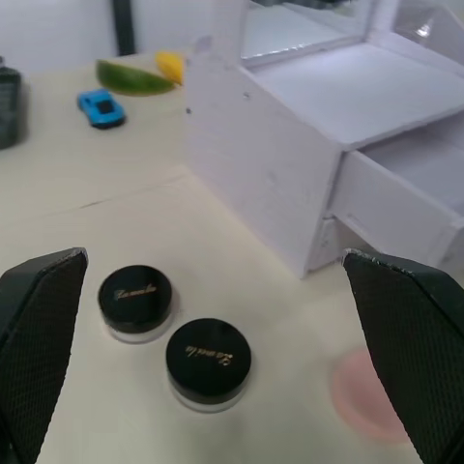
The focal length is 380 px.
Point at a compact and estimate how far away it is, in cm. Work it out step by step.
Location: (209, 353)
Edge pixels: (208, 319), (208, 412)
Span in pixels = 412 − 319 = 93 px
Actual span ≈ 5.5 cm
Depth = focal length × actual span ÷ span in pixels = 380 × 5.5 ÷ 93 = 22.5 cm
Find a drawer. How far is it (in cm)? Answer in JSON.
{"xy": [413, 193], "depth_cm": 19.5}
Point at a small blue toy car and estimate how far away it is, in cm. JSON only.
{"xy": [103, 111], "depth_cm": 49.3}
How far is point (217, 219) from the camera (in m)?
0.359
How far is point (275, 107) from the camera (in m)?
0.262
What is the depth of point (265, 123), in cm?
27.5
